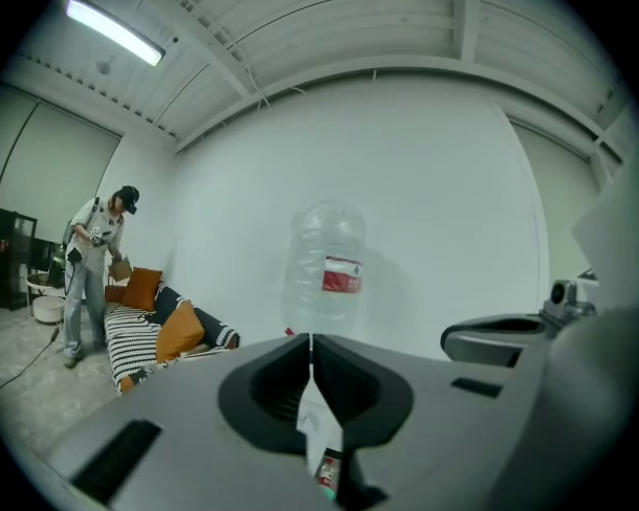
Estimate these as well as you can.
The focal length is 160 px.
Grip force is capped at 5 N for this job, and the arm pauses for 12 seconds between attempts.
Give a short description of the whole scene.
A fisheye view from a gripper shows a large clear plastic bottle with a red and white label in front of a white wall. On the left, a person stands beside a sofa with a striped black-and-white cover and orange cushions. A bright light hangs from the pale ceiling.
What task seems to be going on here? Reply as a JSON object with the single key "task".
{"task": "moving the gripper toward a large clear plastic bottle, possibly to handle it"}
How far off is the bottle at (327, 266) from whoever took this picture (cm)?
44.6
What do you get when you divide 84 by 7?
Dividing 84 by 7 gives 12.
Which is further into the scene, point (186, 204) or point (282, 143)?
point (186, 204)
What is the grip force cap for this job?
5 N
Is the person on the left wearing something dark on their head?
Yes, the person has dark headwear on.
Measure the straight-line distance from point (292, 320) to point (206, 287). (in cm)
98.3
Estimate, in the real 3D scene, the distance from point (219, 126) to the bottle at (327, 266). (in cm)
247.1
